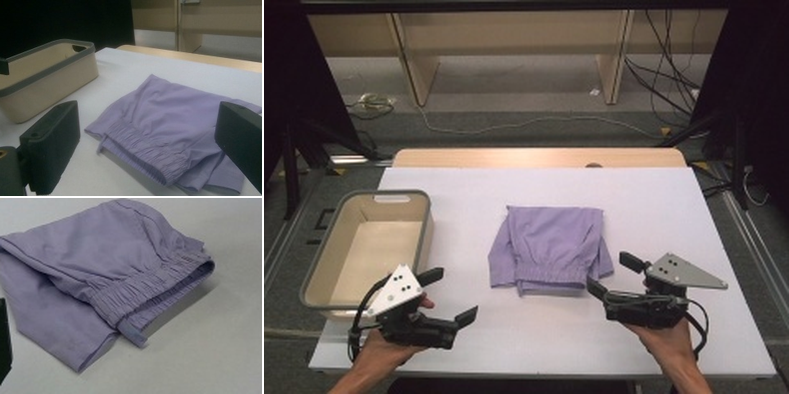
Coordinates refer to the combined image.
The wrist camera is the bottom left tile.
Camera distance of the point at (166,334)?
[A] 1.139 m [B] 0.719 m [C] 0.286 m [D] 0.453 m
C
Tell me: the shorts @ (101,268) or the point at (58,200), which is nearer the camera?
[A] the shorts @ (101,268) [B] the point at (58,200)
A
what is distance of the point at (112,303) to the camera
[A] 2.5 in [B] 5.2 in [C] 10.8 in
C
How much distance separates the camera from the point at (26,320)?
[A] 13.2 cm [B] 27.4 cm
B
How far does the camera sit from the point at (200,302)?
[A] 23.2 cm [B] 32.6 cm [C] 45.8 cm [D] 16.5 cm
B
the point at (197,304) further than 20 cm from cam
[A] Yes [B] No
A
